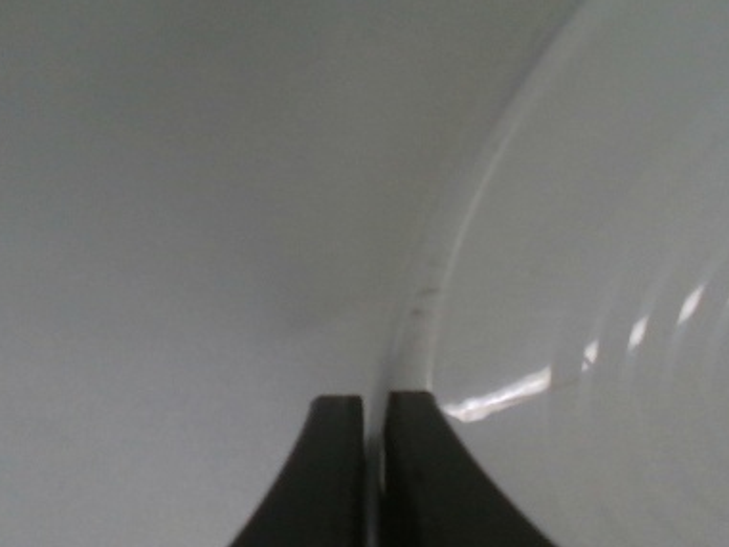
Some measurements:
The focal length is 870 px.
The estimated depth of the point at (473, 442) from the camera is 13.2 centimeters.
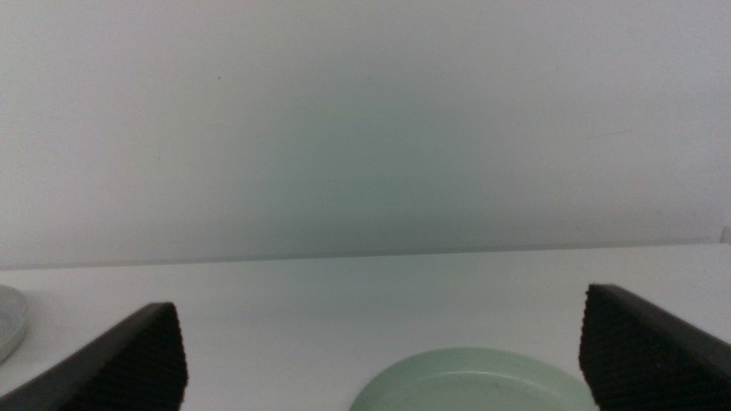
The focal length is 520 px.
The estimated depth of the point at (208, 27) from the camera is 57.8 centimeters.
